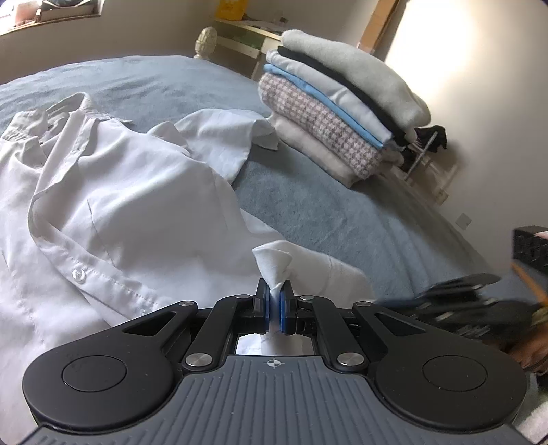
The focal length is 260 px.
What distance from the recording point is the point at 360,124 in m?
0.369

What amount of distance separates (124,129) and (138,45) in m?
1.325

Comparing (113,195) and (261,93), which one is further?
(261,93)

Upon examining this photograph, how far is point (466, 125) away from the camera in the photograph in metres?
1.004

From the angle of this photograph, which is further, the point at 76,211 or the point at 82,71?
the point at 82,71

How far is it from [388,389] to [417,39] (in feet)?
5.246

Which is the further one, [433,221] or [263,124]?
[433,221]

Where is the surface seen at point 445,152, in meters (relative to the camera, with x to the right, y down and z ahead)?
(0.919, -0.396, 1.130)

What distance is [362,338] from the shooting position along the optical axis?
0.079 meters

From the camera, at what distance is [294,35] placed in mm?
368

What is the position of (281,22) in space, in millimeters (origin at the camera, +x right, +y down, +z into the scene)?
(29, -1320, 1283)

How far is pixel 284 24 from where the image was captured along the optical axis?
1290 mm

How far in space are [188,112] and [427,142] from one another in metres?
1.131

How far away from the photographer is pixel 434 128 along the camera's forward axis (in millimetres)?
1036

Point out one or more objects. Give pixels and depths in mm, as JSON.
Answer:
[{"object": "grey bed", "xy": [343, 212], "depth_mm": 359}]

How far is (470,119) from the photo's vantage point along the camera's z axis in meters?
0.977

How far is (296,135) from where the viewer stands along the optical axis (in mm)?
458

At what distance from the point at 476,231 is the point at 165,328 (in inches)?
63.63
